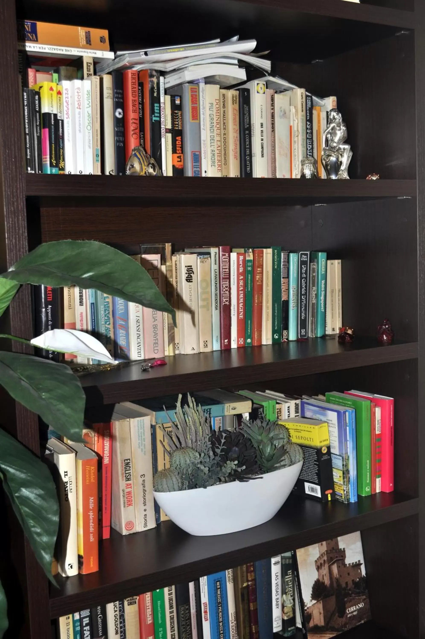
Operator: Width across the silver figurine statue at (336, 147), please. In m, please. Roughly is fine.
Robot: 0.07
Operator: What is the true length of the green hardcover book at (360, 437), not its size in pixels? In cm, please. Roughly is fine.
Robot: 24
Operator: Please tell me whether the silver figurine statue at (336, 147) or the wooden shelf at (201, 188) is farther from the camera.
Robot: silver figurine statue
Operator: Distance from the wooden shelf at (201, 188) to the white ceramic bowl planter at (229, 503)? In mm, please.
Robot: 667
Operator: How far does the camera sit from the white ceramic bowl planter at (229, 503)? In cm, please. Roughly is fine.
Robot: 214
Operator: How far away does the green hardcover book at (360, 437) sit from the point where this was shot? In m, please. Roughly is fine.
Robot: 2.38
